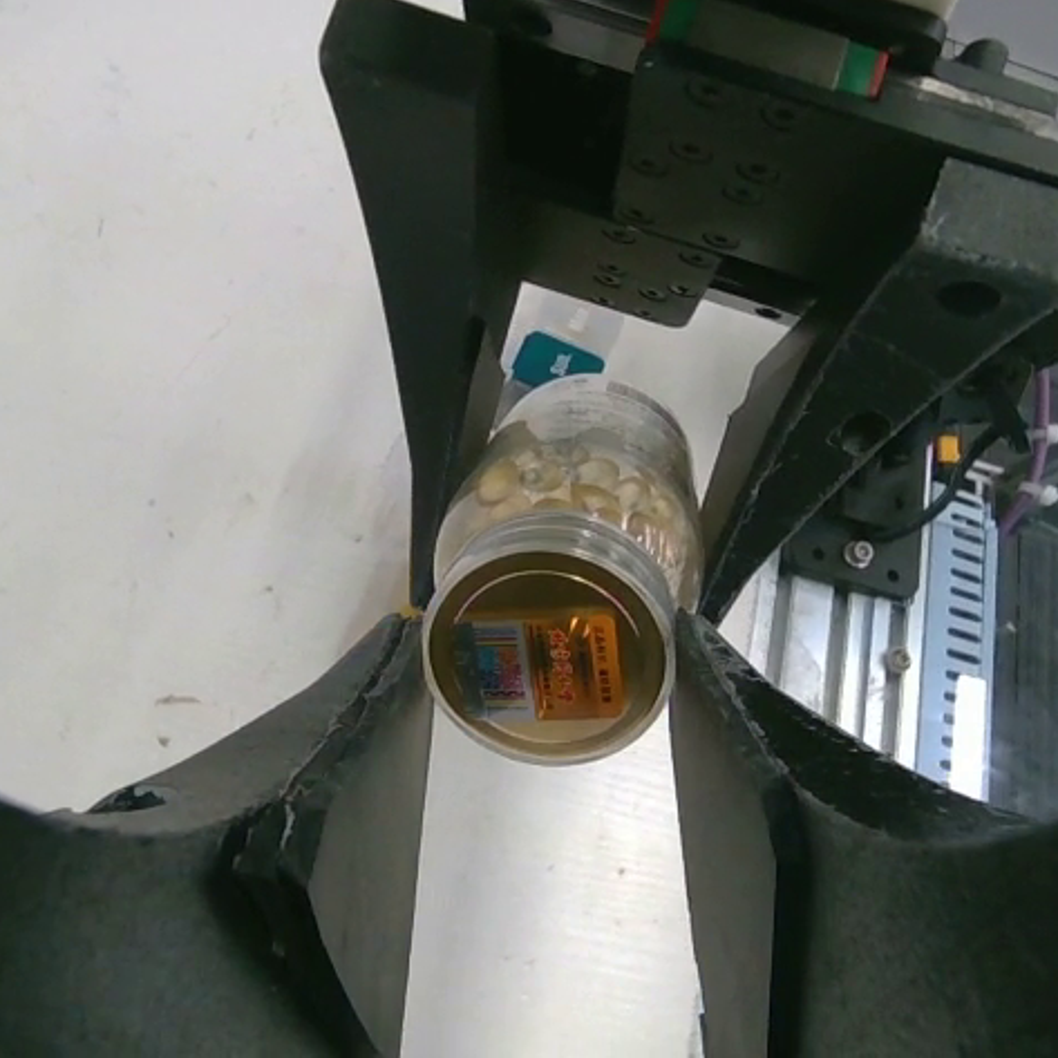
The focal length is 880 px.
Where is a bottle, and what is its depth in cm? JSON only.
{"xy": [569, 537], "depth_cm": 13.4}
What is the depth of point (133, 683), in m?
0.348
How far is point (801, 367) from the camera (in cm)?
14.2
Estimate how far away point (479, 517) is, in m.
0.152
